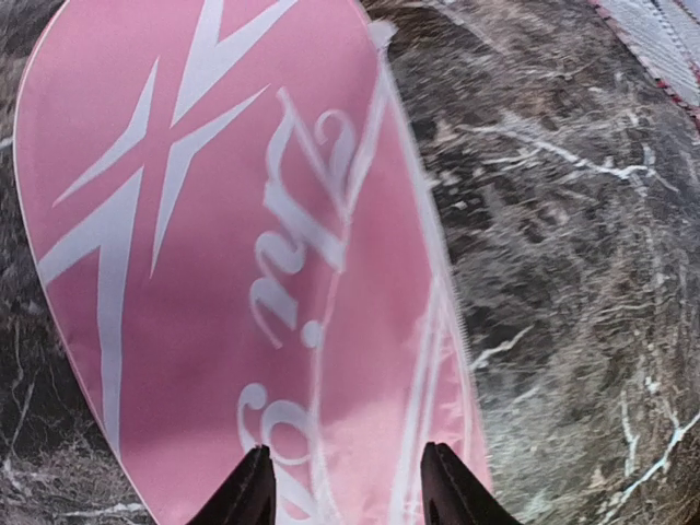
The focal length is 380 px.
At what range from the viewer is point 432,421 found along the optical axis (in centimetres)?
16.9

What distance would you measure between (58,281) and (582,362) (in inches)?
11.65

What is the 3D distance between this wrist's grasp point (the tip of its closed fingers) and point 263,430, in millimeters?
79

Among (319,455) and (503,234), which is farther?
(503,234)

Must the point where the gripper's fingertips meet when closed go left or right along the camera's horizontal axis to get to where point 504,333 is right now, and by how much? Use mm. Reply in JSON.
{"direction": "right", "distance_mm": 85}

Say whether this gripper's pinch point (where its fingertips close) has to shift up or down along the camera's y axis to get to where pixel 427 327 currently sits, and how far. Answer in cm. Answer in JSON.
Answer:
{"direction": "up", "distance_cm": 2.4}

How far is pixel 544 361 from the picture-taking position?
18.6 centimetres

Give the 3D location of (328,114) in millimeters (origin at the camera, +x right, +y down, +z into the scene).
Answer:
(-6, -77, 182)

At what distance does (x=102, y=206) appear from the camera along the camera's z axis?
162 mm

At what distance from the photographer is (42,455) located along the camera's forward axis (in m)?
0.14

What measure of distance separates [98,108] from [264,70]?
0.10m

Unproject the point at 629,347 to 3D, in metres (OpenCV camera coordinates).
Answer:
(0.195, 0.056, 0.197)

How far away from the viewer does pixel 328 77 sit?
0.605 ft

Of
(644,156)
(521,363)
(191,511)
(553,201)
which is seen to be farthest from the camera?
(644,156)

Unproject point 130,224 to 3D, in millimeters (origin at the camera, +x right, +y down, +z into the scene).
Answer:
(-102, -19, 163)

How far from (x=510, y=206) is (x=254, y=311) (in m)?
0.15

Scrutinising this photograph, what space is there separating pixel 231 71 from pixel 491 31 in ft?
0.62

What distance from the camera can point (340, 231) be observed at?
175 millimetres

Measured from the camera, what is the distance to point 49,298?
15.2 centimetres

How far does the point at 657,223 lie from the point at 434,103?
0.20m

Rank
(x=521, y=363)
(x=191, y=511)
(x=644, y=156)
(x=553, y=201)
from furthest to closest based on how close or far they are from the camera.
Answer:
(x=644, y=156), (x=553, y=201), (x=521, y=363), (x=191, y=511)

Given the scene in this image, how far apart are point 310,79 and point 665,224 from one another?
0.29 meters

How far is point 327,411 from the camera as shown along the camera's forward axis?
0.534 feet

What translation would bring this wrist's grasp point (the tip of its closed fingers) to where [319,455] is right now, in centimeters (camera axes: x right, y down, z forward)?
(-1.2, 3.5, 6.8)

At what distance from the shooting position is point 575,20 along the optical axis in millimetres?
248

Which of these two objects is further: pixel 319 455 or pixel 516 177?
pixel 516 177
